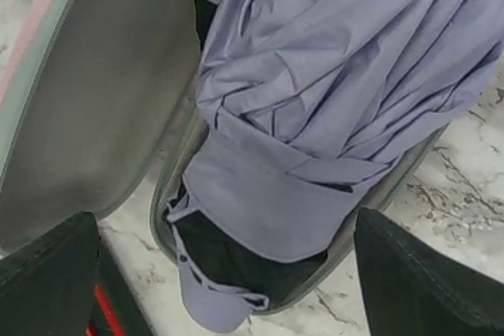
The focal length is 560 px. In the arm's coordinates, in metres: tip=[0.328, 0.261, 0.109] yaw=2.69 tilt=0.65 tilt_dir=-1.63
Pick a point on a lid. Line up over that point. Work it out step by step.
Lid: pixel (103, 20)
Where the gripper would land: (260, 180)
Offset right in the picture ~ -0.040 m
Offset up in the picture ~ 0.053 m
Picture right, in the arm's axes = (cos(yaw), sin(yaw)) = (cos(2.69), sin(2.69)) = (-0.900, 0.436)
Picture up, in the arm's axes = (-sin(yaw), cos(yaw)) = (-0.436, -0.900)
Move = offset right * picture right + offset up * picture up = -0.040 * (-0.900, 0.436) + 0.053 * (-0.436, -0.900) = (0.013, -0.065) m
New position = tip + move = (0.328, 0.261) + (0.013, -0.065) = (0.341, 0.196) m
Distance to move = sqrt(0.013**2 + (-0.065)**2) = 0.066 m
Already lined up (within 0.02 m)? 0.066 >= 0.02, so no
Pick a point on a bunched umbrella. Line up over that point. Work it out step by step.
Bunched umbrella: pixel (357, 48)
Where the gripper would land: (260, 180)
Offset right in the picture ~ 0.031 m
Offset up in the picture ~ 0.045 m
Picture right, in the arm's axes = (cos(yaw), sin(yaw)) = (cos(2.69), sin(2.69)) = (-0.900, 0.436)
Picture up, in the arm's axes = (-sin(yaw), cos(yaw)) = (-0.436, -0.900)
Move = offset right * picture right + offset up * picture up = 0.031 * (-0.900, 0.436) + 0.045 * (-0.436, -0.900) = (-0.048, -0.027) m
New position = tip + move = (0.328, 0.261) + (-0.048, -0.027) = (0.280, 0.234) m
Distance to move = sqrt((-0.048)**2 + (-0.027)**2) = 0.055 m
Already lined up (within 0.02 m)? 0.055 >= 0.02, so no
